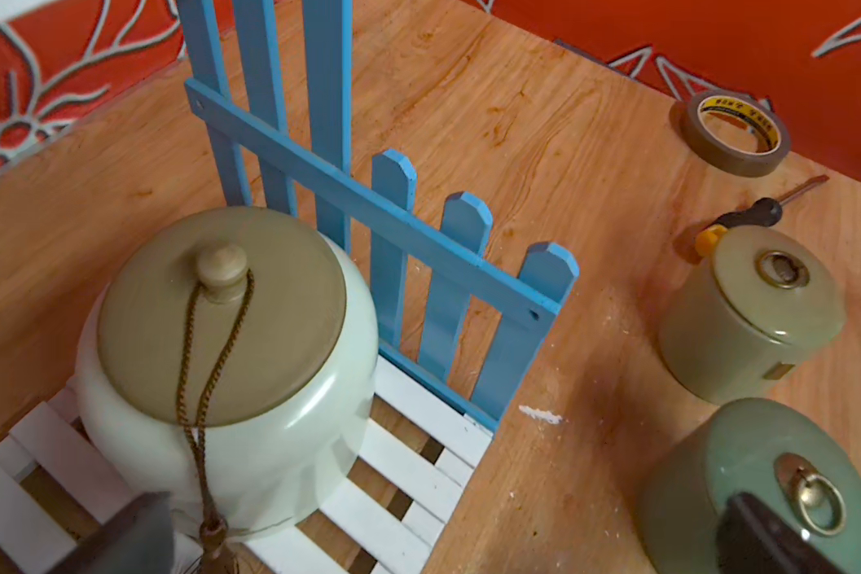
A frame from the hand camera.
left or right: which way does the large cream canister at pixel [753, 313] go to reach the blue picket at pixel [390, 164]? Answer: Left.
In this photo, which way must the blue picket travel vertically to reach the large cream canister: up or down? Answer: Down.
